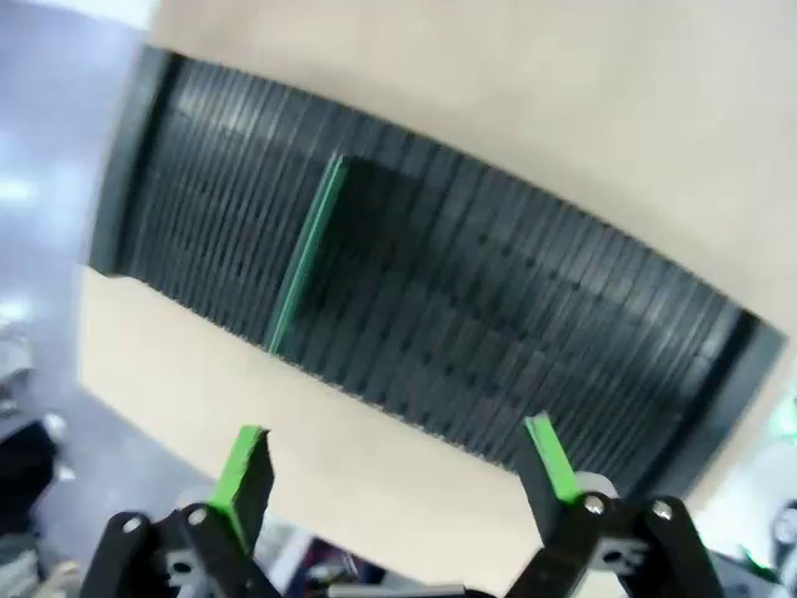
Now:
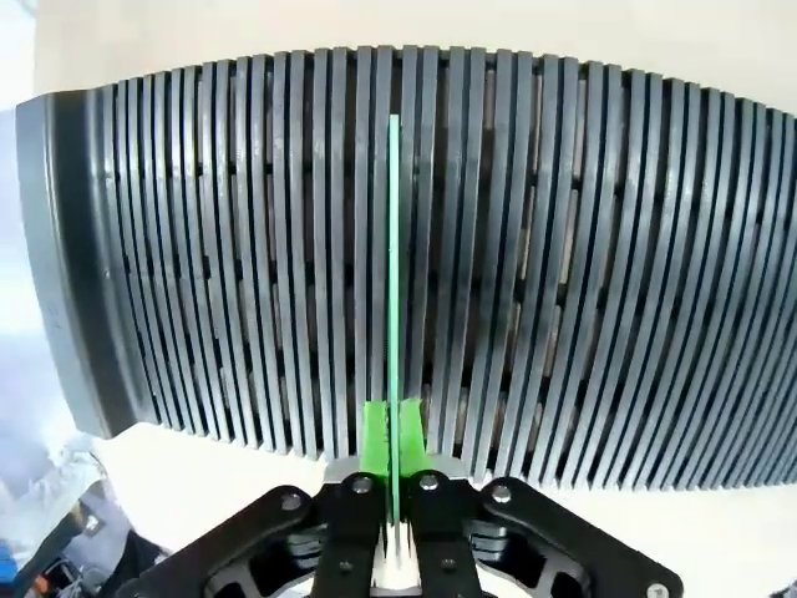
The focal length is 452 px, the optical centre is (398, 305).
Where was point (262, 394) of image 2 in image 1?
[221, 284]
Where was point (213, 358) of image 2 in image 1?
[201, 249]
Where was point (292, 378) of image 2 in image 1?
[243, 277]
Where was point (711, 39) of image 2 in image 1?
[579, 157]
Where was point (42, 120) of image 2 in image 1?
[155, 64]
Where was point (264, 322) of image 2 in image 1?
[241, 237]
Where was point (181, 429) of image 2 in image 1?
[158, 289]
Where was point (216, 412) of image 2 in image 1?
[186, 287]
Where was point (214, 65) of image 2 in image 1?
[270, 79]
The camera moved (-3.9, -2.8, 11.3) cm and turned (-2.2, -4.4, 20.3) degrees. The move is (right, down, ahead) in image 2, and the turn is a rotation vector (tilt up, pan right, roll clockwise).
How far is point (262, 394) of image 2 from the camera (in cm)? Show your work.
Same point in image 1: (221, 284)
Lens distortion: too large to triangulate
Depth by eye: about 19.8 cm
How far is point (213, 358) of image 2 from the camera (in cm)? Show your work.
Same point in image 1: (201, 249)
Lens distortion: too large to triangulate
Depth by eye: about 19.5 cm
